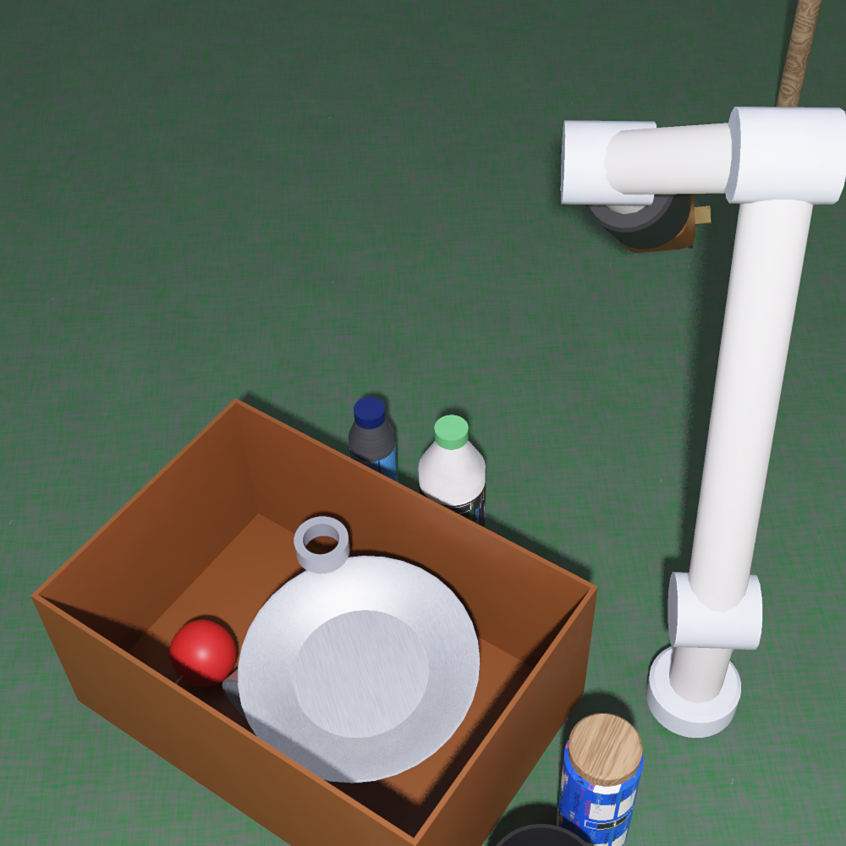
- Which one is less deep in the scene, point (x=7, y=705) or point (x=414, y=414)? Return JSON.
- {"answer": "point (x=7, y=705)"}
- Pick the nearer of the plate located at (x=359, y=669) and point (x=687, y=259). Return JSON.
- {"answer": "plate located at (x=359, y=669)"}
- how far away is the jar located at (x=600, y=779) from the plate located at (x=359, y=669)
(in mm) Return JSON.
- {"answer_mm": 235}
- How far into the scene is the jar located at (x=600, y=779), counting from the camera in mm? Return JSON.
- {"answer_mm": 954}
- Point (x=541, y=246) to point (x=585, y=281), how far in mm? Return JSON.
- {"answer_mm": 80}
- Farther one, point (x=624, y=785) or point (x=541, y=246)? Return JSON.
- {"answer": "point (x=541, y=246)"}
- Please tell me the depth of point (x=585, y=281) as seen from the camera. (in mm) Return JSON.
- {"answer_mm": 1528}
